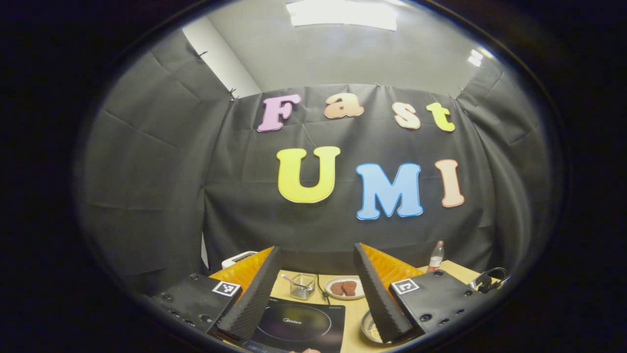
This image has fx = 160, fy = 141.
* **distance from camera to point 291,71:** 1965 millimeters
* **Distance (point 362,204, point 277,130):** 730 millimeters
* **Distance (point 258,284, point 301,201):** 743 millimeters
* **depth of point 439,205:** 680 millimeters
